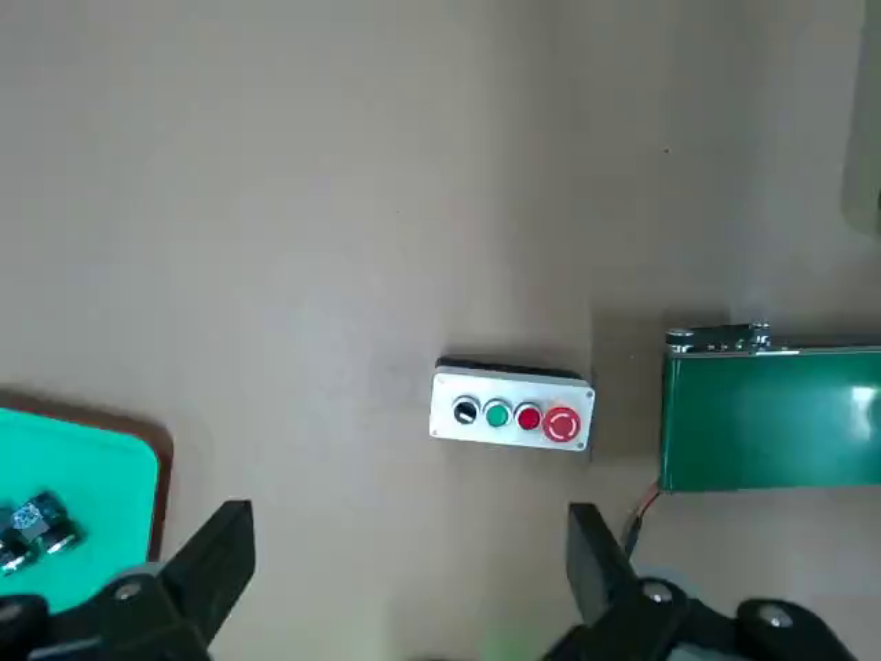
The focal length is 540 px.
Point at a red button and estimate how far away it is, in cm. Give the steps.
Position in the image: (560, 426)
Edges: (544, 420), (578, 428)
Size in pixels = √((578 - 544)² + (428 - 420)²) = 35 px
True size ≈ 3.7 cm
Distance from the camera = focal length × true size / size in pixels = 540 × 3.7 / 35 = 57.1 cm
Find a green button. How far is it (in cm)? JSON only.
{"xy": [497, 413], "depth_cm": 55.5}
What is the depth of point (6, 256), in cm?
59.6
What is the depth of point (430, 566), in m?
0.68
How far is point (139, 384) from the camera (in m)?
0.63
